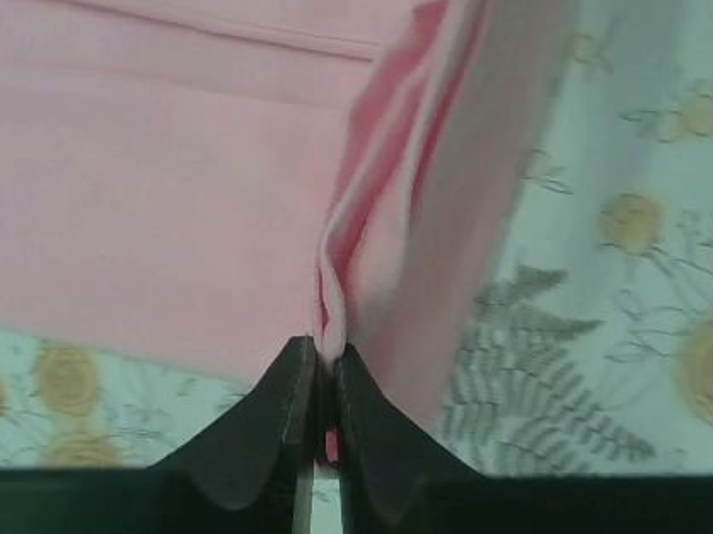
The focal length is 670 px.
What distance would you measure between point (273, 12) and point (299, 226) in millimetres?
75

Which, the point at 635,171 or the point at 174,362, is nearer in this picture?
the point at 635,171

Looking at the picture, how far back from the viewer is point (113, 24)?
0.805ft

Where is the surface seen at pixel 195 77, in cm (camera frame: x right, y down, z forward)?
(-5.8, -6.8, 23.7)

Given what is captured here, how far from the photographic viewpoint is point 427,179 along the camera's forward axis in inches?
6.11

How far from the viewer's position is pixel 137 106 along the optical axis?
0.243 m

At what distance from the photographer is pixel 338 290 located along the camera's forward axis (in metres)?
0.149

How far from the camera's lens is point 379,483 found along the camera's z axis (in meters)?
0.072

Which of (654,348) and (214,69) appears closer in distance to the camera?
(654,348)

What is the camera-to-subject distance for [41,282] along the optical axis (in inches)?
10.08

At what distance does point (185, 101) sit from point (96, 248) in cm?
6.6

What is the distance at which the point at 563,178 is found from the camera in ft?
0.716

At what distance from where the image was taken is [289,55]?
23.0 cm

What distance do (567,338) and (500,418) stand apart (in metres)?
0.035

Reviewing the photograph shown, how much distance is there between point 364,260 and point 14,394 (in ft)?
0.607

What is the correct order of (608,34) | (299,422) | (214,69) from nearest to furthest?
1. (299,422)
2. (608,34)
3. (214,69)

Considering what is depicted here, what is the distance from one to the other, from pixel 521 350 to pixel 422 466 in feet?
0.495

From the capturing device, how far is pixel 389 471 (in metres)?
0.077

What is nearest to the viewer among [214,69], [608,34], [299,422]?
[299,422]

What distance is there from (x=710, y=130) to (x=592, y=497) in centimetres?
20.8

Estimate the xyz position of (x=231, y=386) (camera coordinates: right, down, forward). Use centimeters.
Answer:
(-4.6, 4.4, 24.3)

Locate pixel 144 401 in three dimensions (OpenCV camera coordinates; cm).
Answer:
(-8.1, 5.1, 25.0)
